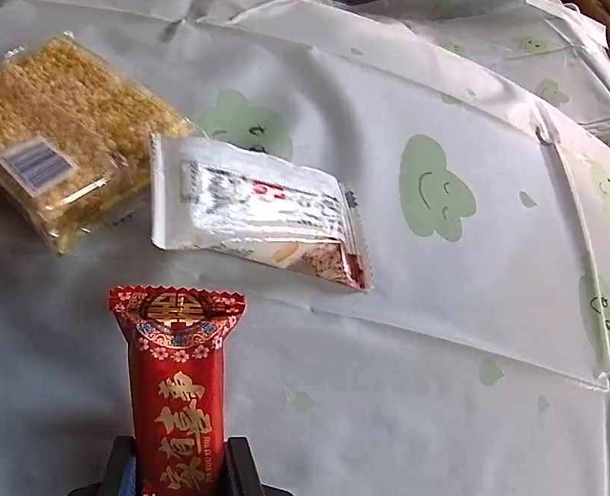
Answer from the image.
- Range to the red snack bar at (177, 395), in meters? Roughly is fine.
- roughly 0.10 m
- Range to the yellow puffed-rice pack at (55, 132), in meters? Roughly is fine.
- roughly 0.15 m
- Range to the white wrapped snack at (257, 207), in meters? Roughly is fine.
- roughly 0.16 m
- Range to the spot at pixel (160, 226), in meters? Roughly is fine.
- roughly 0.14 m
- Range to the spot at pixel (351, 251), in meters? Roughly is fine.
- roughly 0.19 m
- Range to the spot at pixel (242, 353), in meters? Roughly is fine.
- roughly 0.15 m
